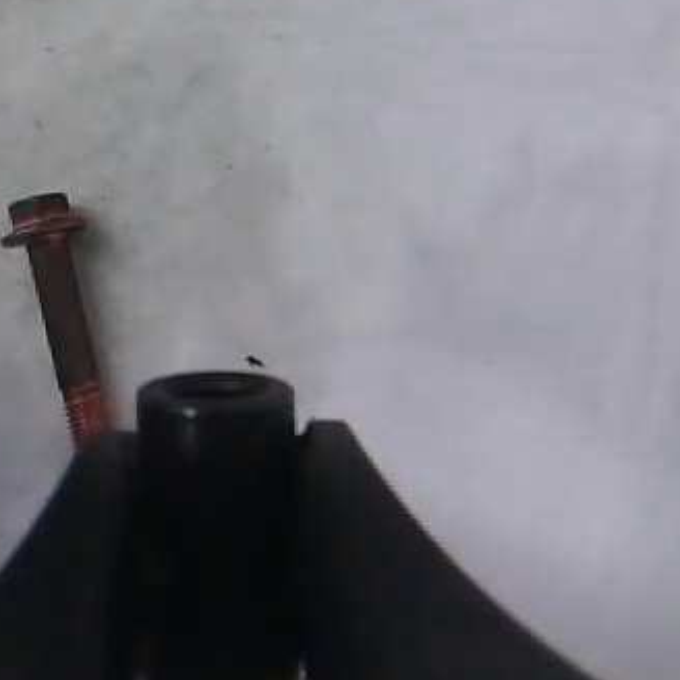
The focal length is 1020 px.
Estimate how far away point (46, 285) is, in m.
0.24
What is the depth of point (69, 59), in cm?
25.5
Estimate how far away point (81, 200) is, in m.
0.25
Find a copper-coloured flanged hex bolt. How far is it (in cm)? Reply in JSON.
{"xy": [44, 224], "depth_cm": 23.9}
